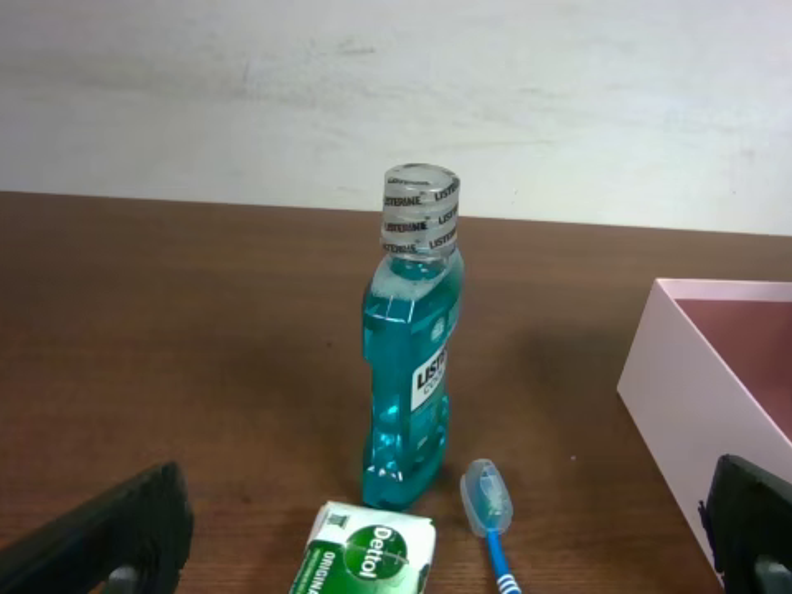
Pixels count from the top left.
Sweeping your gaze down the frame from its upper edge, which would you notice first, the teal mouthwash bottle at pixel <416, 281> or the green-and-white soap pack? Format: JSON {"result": "the teal mouthwash bottle"}
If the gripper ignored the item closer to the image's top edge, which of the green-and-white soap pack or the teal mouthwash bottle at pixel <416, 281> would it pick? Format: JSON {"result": "the green-and-white soap pack"}
